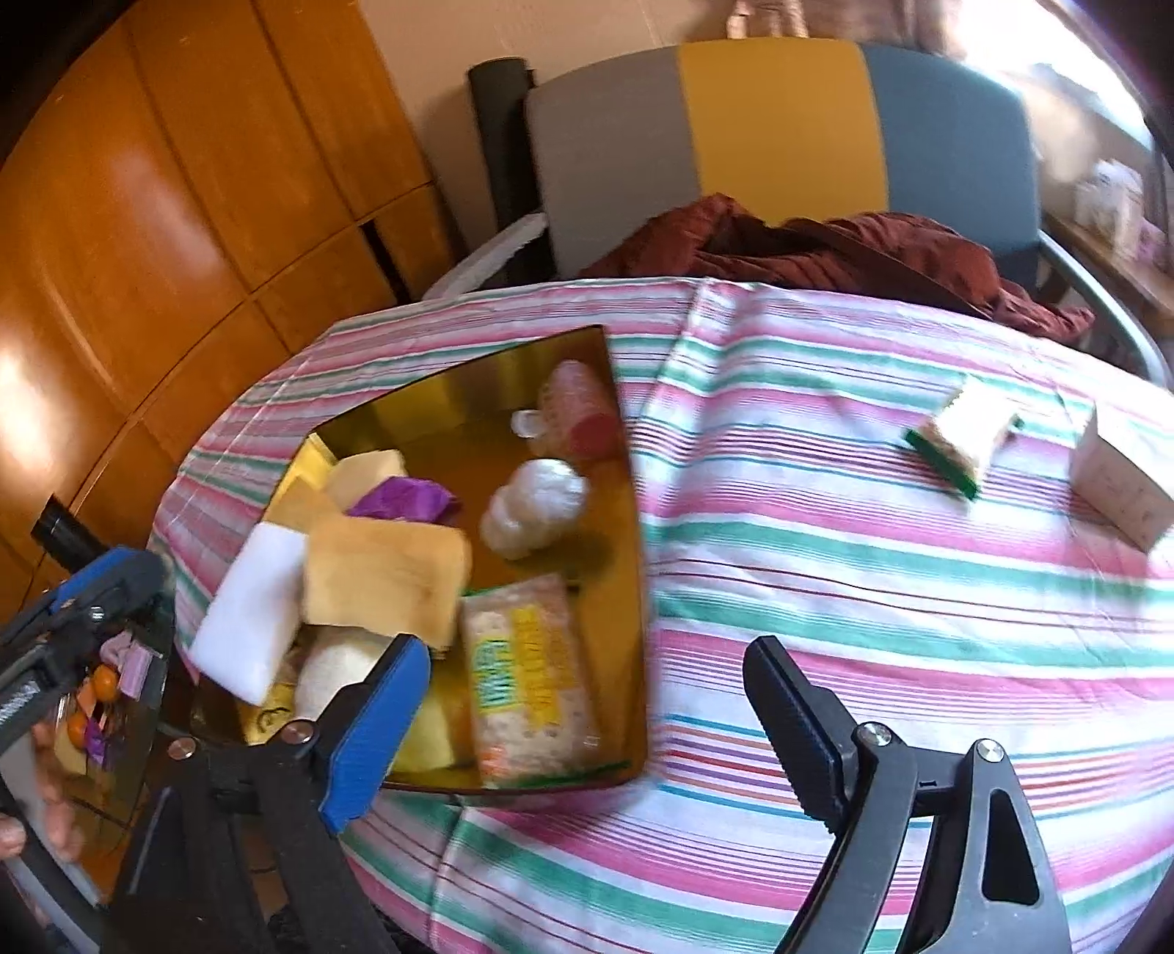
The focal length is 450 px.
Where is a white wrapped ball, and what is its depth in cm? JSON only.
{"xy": [533, 503], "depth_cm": 22.3}
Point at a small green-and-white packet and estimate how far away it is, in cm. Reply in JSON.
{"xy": [962, 434], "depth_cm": 19.6}
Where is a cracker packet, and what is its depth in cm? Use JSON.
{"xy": [529, 676], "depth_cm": 17.2}
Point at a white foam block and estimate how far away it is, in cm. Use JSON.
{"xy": [250, 610], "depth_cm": 18.2}
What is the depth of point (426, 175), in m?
1.08
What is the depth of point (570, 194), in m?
0.83
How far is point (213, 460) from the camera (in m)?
0.57
